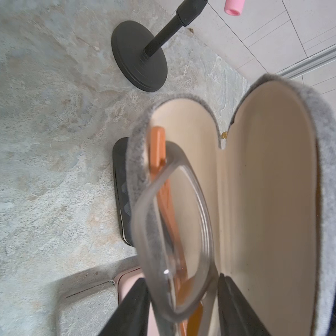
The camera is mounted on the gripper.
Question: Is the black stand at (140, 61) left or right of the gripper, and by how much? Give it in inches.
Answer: Roughly 3.2 inches to the left.

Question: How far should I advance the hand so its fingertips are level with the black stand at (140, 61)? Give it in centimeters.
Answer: Something like 32.2 centimeters.

